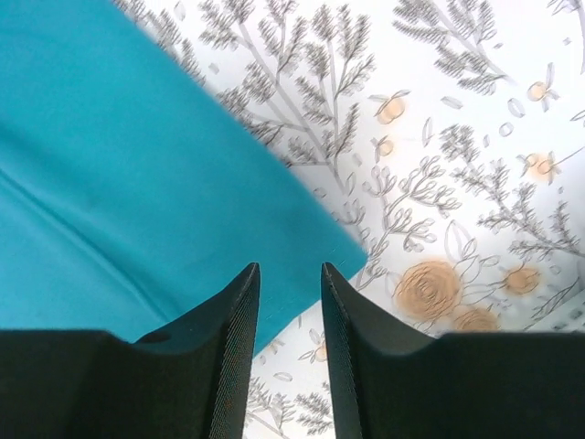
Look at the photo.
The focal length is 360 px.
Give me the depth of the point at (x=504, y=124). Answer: ~18.6 centimetres
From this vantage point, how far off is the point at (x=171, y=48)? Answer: ~17.3 centimetres
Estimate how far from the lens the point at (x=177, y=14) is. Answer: ~16.9 centimetres
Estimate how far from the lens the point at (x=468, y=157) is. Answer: ~19.0 centimetres
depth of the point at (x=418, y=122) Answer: ~18.5 centimetres
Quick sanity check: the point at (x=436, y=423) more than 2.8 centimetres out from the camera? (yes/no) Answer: Yes
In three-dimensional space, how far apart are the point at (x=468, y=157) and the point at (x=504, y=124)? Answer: ~2.4 centimetres
